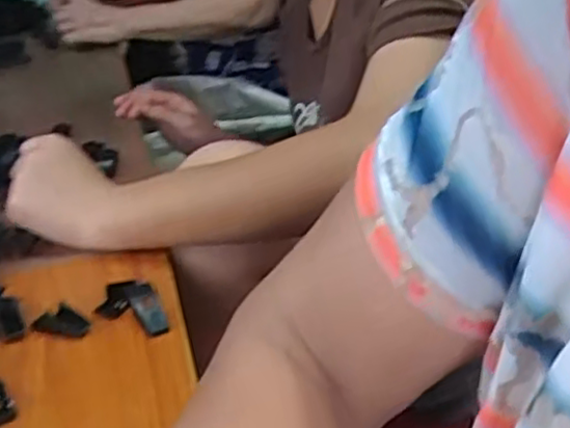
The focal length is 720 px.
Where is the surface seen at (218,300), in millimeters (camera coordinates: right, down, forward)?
(-56, 73, 602)

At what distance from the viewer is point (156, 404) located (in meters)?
0.42

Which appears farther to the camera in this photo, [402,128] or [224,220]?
[224,220]

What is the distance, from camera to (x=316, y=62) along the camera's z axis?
820 millimetres

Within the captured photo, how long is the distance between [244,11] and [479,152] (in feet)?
3.52

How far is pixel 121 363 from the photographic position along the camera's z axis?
45.7 cm

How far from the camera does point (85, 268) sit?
565 mm

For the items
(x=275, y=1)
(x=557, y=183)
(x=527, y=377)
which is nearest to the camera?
(x=557, y=183)

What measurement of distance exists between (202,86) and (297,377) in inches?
44.49

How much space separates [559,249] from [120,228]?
41.5cm

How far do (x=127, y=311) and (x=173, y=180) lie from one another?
116 millimetres

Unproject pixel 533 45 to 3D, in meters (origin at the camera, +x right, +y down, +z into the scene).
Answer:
(0.076, -0.052, 0.219)

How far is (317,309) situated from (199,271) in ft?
1.02

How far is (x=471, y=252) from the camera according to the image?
0.780 feet

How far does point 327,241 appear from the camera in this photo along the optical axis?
0.30 metres

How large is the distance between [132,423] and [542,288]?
0.877 feet

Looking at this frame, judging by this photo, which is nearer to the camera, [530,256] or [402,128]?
[530,256]

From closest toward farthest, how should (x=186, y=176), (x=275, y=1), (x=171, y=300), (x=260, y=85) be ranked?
(x=171, y=300), (x=186, y=176), (x=275, y=1), (x=260, y=85)

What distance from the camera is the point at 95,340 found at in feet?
1.58

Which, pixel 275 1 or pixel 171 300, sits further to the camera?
pixel 275 1

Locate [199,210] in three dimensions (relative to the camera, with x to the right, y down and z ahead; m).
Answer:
(-0.065, -0.003, 0.549)

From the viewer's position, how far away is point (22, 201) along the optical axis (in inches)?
22.83

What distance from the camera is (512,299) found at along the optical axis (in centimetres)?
23.8
